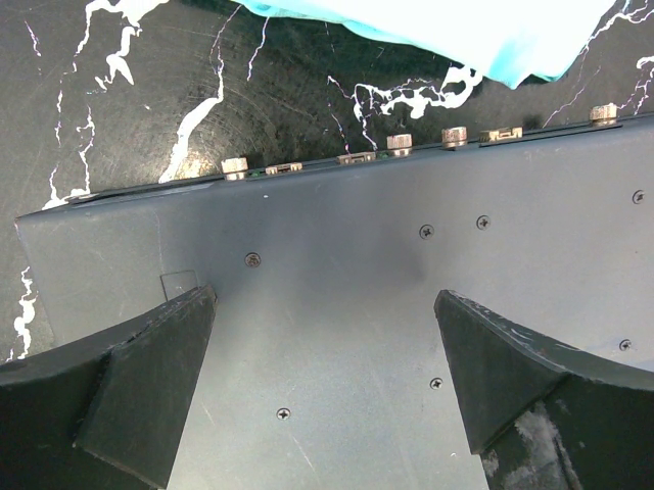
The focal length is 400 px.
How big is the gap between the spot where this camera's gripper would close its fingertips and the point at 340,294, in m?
0.009

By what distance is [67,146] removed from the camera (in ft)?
0.57

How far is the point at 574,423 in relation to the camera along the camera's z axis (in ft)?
0.23

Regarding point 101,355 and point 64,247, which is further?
point 64,247

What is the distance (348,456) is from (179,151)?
157 millimetres

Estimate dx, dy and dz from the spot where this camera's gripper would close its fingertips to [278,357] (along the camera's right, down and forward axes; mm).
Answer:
(-18, 24, 10)

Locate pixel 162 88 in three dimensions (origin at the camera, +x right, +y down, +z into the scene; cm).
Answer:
(-7.2, -7.0, 17.3)

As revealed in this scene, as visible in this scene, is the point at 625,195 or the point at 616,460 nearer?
the point at 616,460

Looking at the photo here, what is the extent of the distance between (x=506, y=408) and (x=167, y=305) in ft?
0.32

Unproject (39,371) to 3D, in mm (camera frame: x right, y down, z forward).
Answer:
(-50, 21, 69)

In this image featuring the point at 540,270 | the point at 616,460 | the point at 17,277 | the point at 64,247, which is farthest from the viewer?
the point at 17,277

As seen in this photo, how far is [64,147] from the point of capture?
174 millimetres

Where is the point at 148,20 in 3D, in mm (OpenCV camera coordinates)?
(-76, -96, 166)

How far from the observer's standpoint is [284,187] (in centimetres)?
14.1

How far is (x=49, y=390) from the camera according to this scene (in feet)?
0.20

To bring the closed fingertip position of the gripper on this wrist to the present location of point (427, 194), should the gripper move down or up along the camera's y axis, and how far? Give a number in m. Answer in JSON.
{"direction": "up", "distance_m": 0.039}

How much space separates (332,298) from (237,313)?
3.7 cm

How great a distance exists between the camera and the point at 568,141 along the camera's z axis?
0.489ft

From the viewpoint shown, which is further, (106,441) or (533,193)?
(533,193)

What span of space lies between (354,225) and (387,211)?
0.01 meters

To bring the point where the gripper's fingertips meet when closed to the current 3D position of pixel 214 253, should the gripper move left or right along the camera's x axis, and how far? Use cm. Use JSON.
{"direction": "left", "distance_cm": 4.0}

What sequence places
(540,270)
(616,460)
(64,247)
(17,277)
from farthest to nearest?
(17,277)
(540,270)
(64,247)
(616,460)

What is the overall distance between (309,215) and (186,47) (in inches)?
3.78

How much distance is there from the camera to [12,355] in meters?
0.19

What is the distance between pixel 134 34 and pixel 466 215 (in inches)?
6.15

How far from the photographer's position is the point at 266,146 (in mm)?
184

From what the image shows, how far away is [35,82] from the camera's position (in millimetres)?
166
